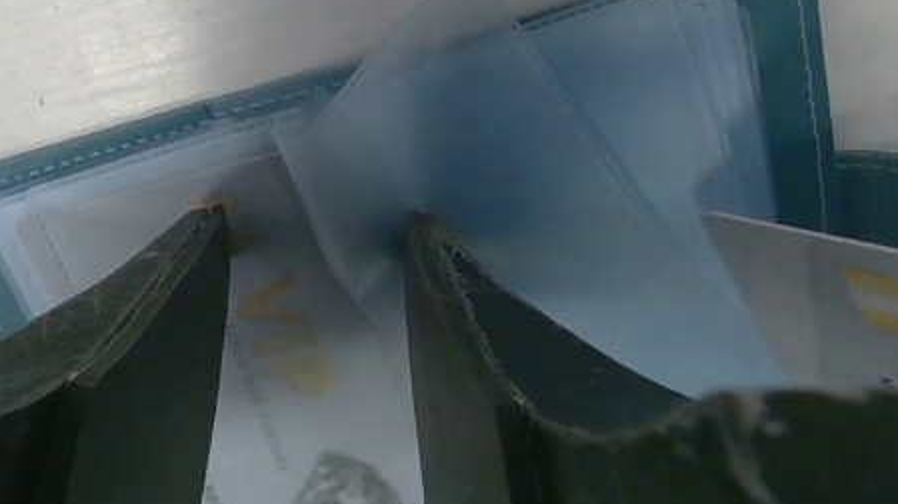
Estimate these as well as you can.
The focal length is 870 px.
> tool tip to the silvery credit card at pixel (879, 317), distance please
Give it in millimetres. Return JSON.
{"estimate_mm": 87}
